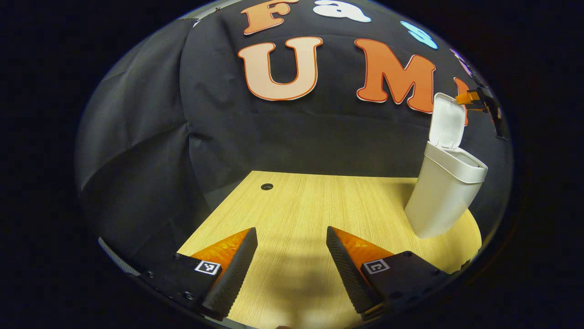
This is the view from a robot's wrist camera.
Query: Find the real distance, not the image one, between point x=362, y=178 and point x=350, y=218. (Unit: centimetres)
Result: 24.6 cm.
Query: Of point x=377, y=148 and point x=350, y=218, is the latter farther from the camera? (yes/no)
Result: No.
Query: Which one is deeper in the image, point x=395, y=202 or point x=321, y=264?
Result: Point x=395, y=202.
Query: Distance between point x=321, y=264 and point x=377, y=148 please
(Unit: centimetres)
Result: 44.2 cm.
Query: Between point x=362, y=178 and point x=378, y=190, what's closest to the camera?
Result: Point x=378, y=190.
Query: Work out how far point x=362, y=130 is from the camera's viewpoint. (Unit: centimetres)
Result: 44.2 cm.
